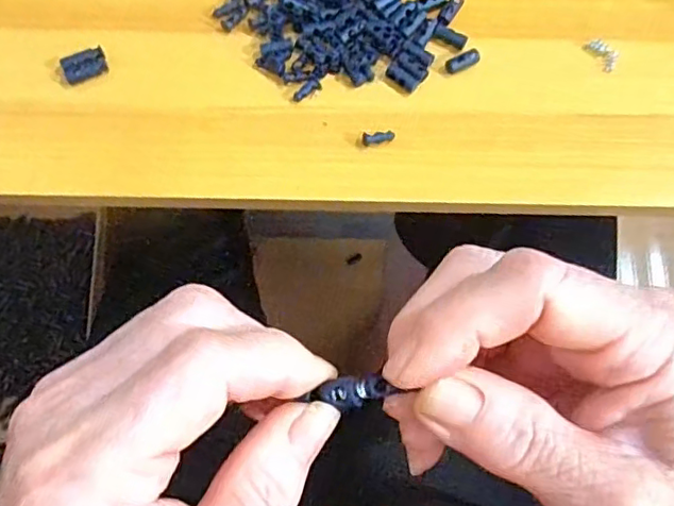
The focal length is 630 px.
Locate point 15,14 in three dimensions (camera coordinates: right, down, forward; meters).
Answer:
(-0.183, -0.136, 0.358)

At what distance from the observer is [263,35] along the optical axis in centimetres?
35.0

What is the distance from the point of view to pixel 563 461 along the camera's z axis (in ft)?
0.516

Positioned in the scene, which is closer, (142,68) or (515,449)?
(515,449)

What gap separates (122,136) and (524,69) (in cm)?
22.3

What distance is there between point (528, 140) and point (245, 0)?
0.178 m

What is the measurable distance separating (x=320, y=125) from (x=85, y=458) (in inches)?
9.35

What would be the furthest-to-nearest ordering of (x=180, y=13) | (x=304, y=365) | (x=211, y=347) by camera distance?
(x=180, y=13) → (x=304, y=365) → (x=211, y=347)

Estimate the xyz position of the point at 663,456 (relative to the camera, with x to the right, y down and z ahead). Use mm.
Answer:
(84, 52, 160)

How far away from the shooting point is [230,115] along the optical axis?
338 millimetres

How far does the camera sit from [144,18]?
0.360 meters

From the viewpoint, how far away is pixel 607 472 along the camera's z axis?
0.155 metres

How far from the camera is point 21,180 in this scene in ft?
1.069

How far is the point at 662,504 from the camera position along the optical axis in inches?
5.99

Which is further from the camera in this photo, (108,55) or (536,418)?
(108,55)

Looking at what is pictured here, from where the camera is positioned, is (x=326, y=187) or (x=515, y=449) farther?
(x=326, y=187)

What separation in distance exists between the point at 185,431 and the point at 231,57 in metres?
0.255

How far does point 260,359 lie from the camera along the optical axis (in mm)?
155

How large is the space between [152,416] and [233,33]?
268 mm

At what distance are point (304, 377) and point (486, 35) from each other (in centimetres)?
25.9

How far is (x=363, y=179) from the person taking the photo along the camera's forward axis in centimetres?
32.7

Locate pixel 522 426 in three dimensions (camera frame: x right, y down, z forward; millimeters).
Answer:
(47, 44, 160)

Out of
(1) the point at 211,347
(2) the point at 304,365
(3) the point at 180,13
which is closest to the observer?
(1) the point at 211,347
